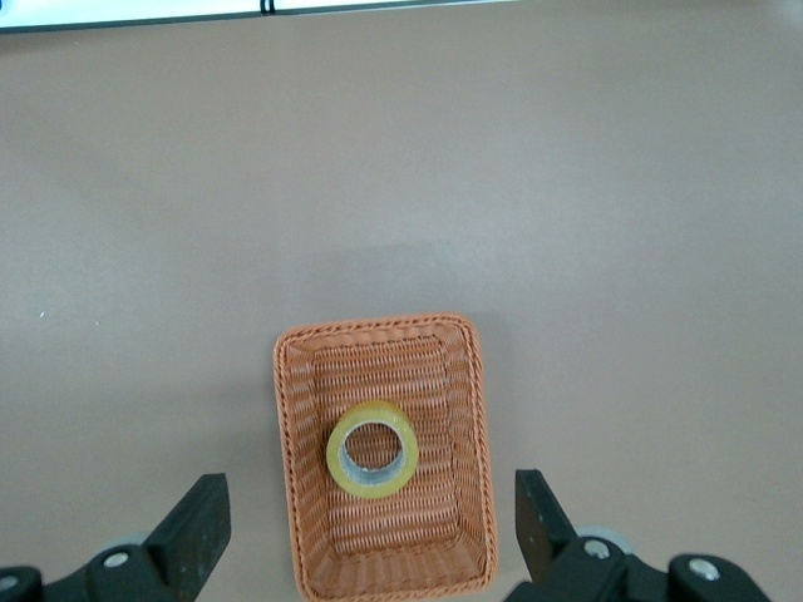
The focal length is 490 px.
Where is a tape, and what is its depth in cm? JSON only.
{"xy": [373, 489], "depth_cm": 59.7}
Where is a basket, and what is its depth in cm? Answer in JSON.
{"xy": [379, 325], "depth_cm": 58.4}
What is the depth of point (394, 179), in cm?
62.9
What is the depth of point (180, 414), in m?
0.63
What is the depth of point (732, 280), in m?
0.63
